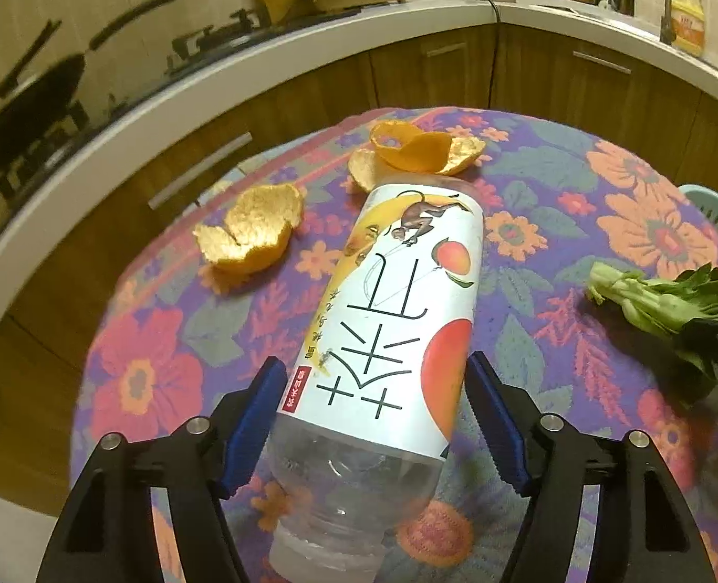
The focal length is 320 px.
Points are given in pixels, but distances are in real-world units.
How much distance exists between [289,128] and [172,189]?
171 millimetres

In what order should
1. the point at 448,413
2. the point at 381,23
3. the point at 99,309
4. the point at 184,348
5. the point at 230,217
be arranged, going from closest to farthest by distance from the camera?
the point at 448,413
the point at 184,348
the point at 230,217
the point at 99,309
the point at 381,23

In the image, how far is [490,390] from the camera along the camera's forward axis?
88 millimetres

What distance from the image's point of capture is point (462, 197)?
0.14 meters

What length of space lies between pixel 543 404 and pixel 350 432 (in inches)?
4.04

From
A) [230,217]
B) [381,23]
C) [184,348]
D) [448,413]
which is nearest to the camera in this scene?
[448,413]

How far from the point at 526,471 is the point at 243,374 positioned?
0.519ft

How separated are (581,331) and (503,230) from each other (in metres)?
0.09

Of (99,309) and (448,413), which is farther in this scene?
(99,309)

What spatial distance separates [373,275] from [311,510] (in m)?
0.09

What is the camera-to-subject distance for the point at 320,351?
0.11 meters

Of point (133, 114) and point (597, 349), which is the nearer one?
point (597, 349)

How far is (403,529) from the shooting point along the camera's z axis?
4.50 inches

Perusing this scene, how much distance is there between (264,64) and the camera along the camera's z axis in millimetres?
288

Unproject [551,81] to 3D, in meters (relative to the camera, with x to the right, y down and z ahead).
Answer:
(0.456, -0.502, 0.547)

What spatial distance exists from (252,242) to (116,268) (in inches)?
8.04

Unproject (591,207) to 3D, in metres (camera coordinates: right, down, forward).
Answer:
(0.175, -0.062, 0.192)

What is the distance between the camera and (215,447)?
0.07 meters

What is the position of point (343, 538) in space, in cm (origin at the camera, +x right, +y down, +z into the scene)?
(-0.6, 8.2, 8.4)

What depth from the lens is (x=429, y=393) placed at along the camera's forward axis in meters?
0.09

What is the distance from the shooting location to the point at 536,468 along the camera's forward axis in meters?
0.06

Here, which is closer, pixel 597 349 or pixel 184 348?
pixel 597 349

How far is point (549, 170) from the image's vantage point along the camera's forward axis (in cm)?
22.3
